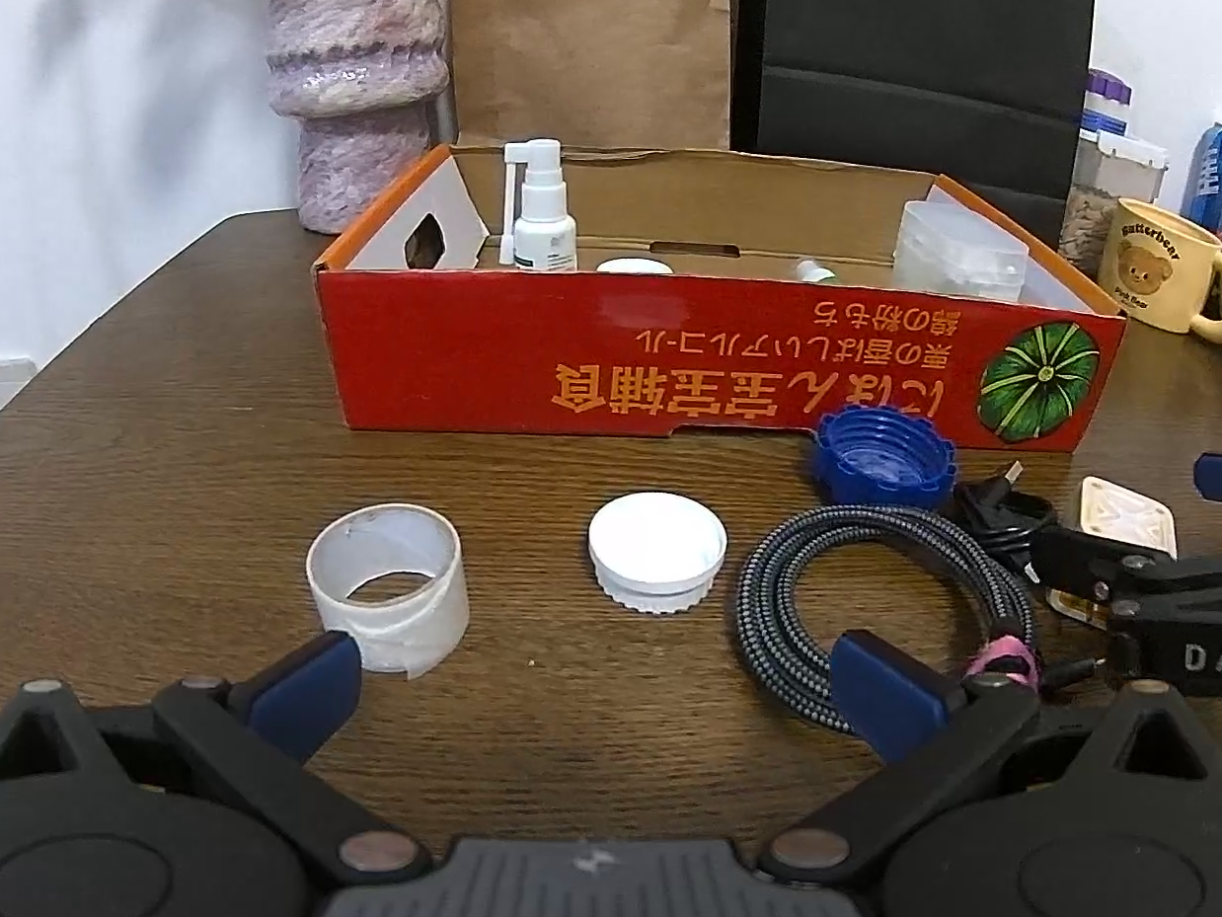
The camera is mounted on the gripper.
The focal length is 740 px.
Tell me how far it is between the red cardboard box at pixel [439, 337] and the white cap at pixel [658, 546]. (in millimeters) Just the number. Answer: 114
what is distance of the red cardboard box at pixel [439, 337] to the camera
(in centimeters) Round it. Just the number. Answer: 27
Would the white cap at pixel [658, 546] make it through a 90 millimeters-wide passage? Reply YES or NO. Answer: YES.
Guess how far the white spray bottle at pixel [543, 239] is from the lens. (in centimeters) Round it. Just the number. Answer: 32
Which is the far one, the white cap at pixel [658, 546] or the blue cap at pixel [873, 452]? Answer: blue cap
